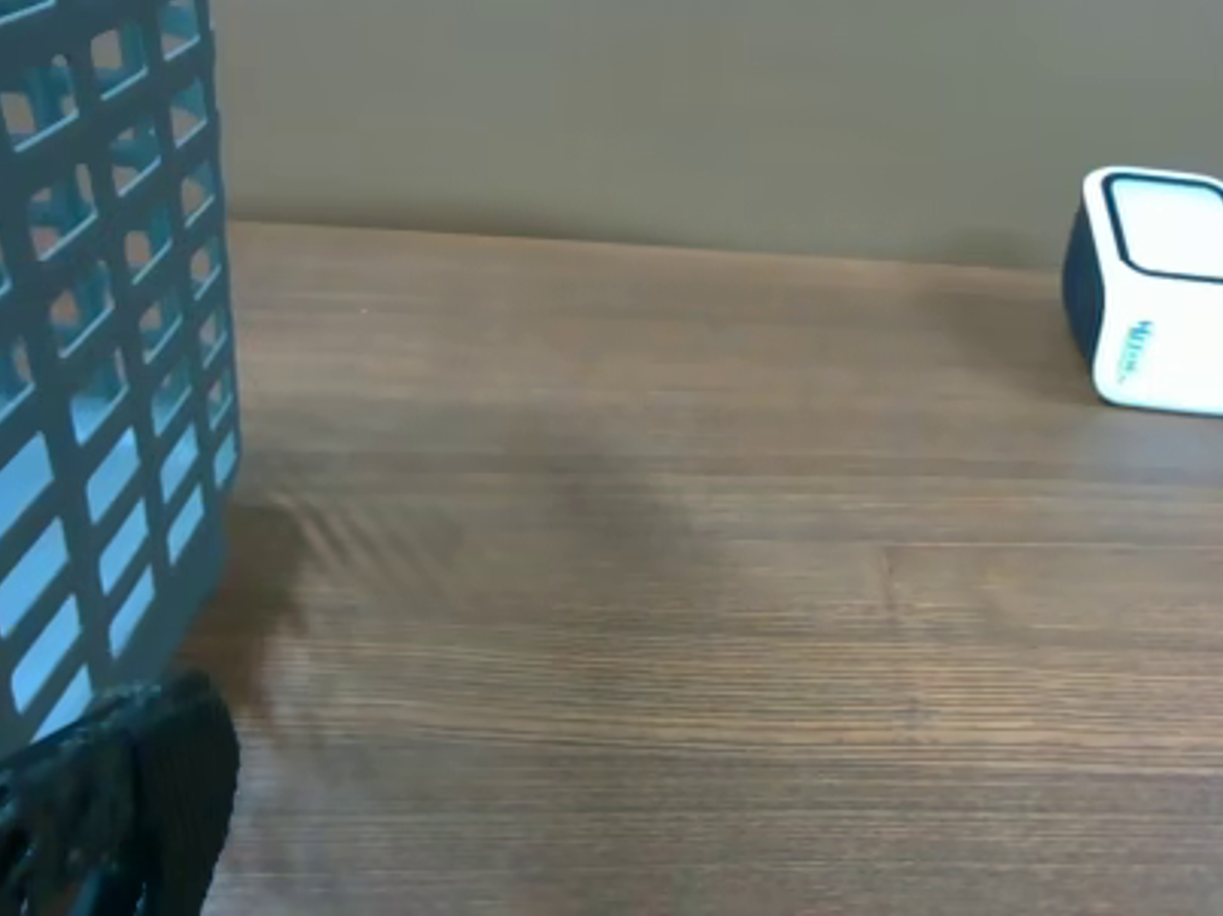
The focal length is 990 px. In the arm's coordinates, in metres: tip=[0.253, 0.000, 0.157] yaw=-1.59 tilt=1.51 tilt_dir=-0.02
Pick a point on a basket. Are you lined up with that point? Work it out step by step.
Basket: pixel (47, 326)
Where the gripper would land, going straight down: below the picture
Offset right in the picture ≈ -0.142 m
Offset up in the picture ≈ 0.112 m
Picture right, in the arm's axes = (cos(yaw), sin(yaw)) = (cos(-1.59), sin(-1.59)) = (-0.019, -1.000)
Picture up, in the arm's axes = (-sin(yaw), cos(yaw)) = (1.000, -0.019)
Move = offset right × picture right + offset up × picture up = -0.142 × (-0.019, -1.000) + 0.112 × (1.000, -0.019) = (0.115, 0.140) m
Goal = tip + move = (0.253, 0.000) + (0.115, 0.140) = (0.368, 0.140) m
Length of the move = √(0.115² + 0.140²) = 0.181 m
Lined up (within 0.02 m)? 0.181 ≥ 0.02, so no
